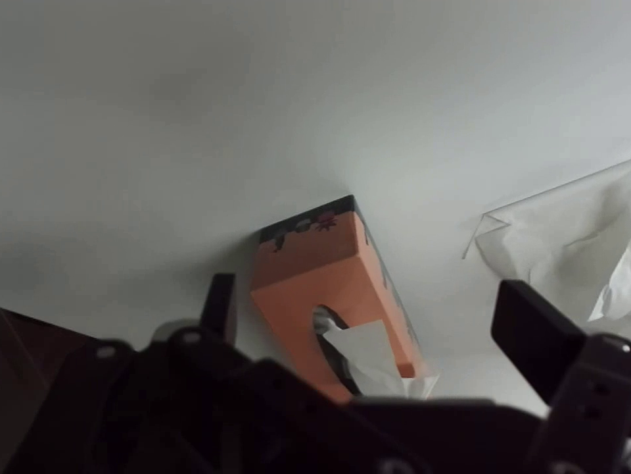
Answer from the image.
Operator: Please report the distance between the lens and the spot at <584, 344>.
Robot: 12.4 cm
Operator: As seen in the photo, which lies farther from the camera: the spot at <277, 447> or the spot at <216, 353>?
Robot: the spot at <216, 353>
Operator: What's the depth to the spot at <522, 430>?
Robot: 9.2 cm
Operator: At what distance from the camera does the spot at <551, 179> appear?
Robot: 53.1 cm
Operator: Can you measure the spot at <277, 447> to the spot at <584, 344>?
Robot: 8.3 cm
Operator: I want to know how far the spot at <326, 259> is from the camera.
Robot: 45.7 cm
